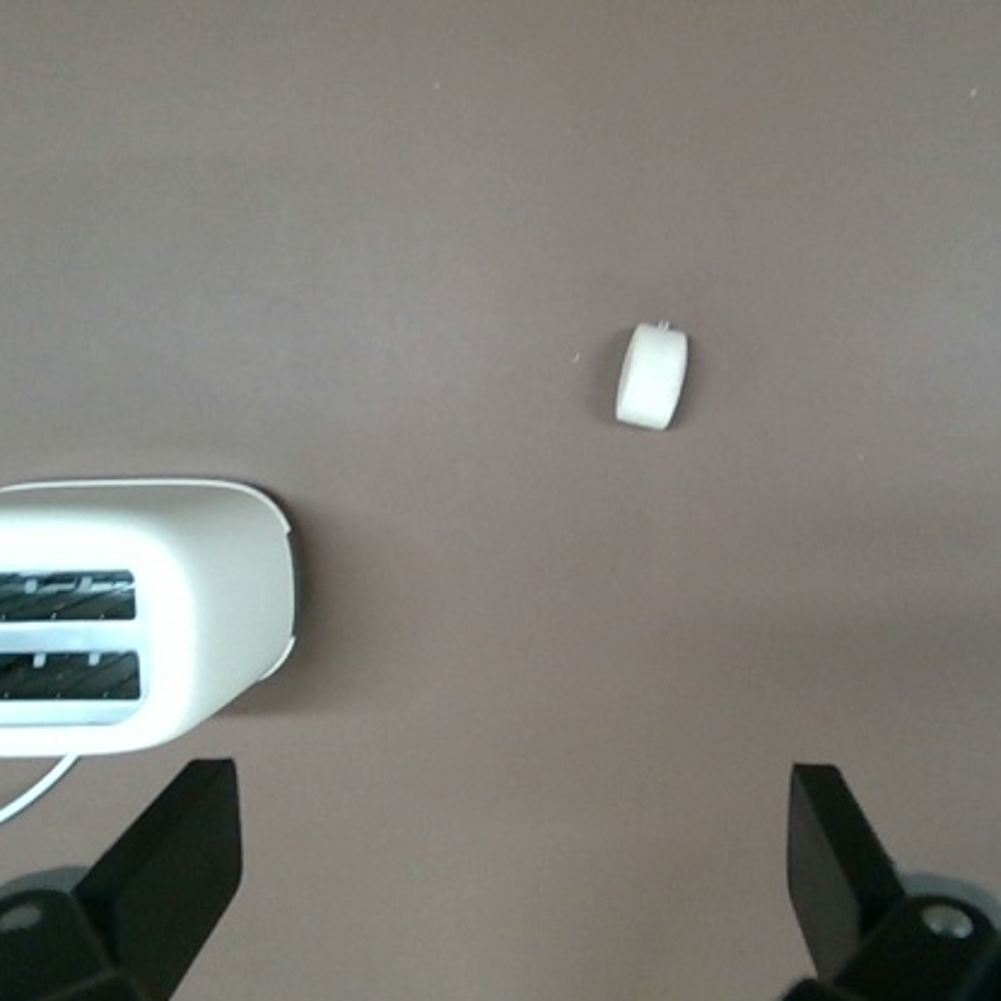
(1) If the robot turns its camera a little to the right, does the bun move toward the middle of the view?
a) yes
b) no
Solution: a
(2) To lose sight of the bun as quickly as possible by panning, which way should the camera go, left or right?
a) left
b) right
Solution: a
